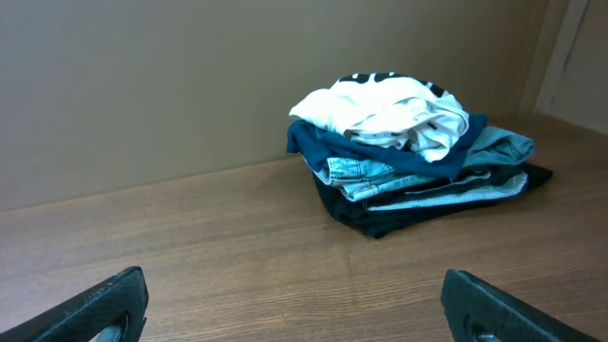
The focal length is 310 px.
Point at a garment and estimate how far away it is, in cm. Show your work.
Location: (383, 109)
Edge pixels: (315, 91), (464, 131)
Size in the image = sqrt((464 - 315)^2 + (131 - 91)^2) = 154 px
Real size ≈ 21.0 cm
Depth = focal length * real size / size in the image = 310 * 21.0 / 154 = 42.3 cm
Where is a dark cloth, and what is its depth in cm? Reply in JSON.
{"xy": [378, 222], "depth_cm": 38.6}
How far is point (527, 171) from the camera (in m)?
0.403
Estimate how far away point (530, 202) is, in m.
0.393
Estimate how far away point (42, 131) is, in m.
0.560
